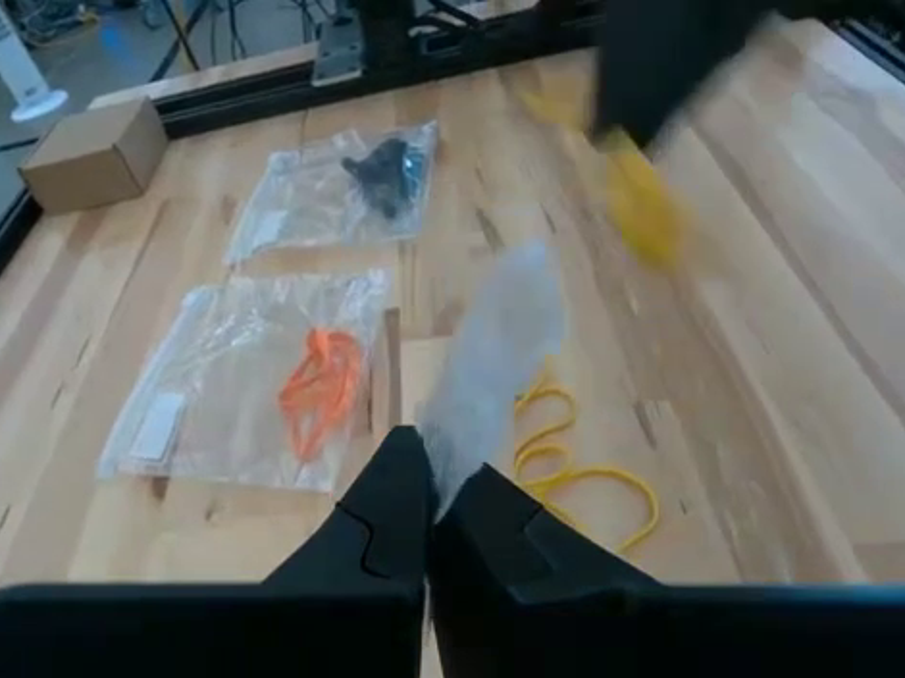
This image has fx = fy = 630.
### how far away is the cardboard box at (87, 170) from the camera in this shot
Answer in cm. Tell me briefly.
The camera sees the cardboard box at (87, 170) at a depth of 57.1 cm.

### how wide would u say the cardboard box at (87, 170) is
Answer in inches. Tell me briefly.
The estimated width of the cardboard box at (87, 170) is 5.5 in.

